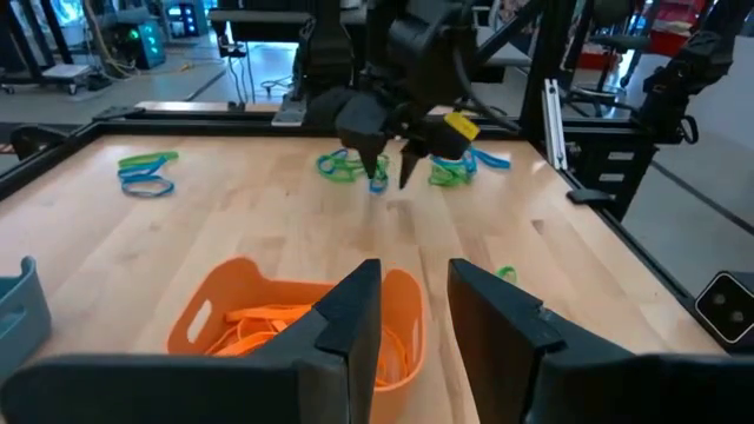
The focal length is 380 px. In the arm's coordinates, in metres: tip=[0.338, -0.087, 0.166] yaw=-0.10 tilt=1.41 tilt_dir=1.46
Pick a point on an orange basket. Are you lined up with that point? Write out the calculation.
Orange basket: pixel (237, 289)
Spot straight below the gripper: below the picture
Error right in the picture ≈ -0.114 m
Error up in the picture ≈ 0.139 m
Picture right, in the arm's axes = (cos(yaw), sin(yaw)) = (cos(-0.10), sin(-0.10)) = (0.995, -0.100)
Picture up, in the arm's axes = (-sin(yaw), cos(yaw)) = (0.100, 0.995)
Move = error right × picture right + error up × picture up = -0.114 × (0.995, -0.100) + 0.139 × (0.100, 0.995) = (-0.100, 0.150) m
New position = tip + move = (0.338, -0.087) + (-0.100, 0.150) = (0.238, 0.063) m
Distance to move = √((-0.100)² + 0.150²) = 0.180 m
Lined up (within 0.02 m)? 0.180 ≥ 0.02, so no
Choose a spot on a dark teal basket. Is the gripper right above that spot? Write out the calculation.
Dark teal basket: pixel (25, 311)
Spot straight below the gripper: below the picture
Error right in the picture ≈ -0.252 m
Error up in the picture ≈ 0.109 m
Picture right, in the arm's axes = (cos(yaw), sin(yaw)) = (cos(-0.10), sin(-0.10)) = (0.995, -0.100)
Picture up, in the arm's axes = (-sin(yaw), cos(yaw)) = (0.100, 0.995)
Move = error right × picture right + error up × picture up = -0.252 × (0.995, -0.100) + 0.109 × (0.100, 0.995) = (-0.240, 0.134) m
New position = tip + move = (0.338, -0.087) + (-0.240, 0.134) = (0.098, 0.047) m
Distance to move = √((-0.240)² + 0.134²) = 0.275 m
Lined up (within 0.02 m)? 0.275 ≥ 0.02, so no
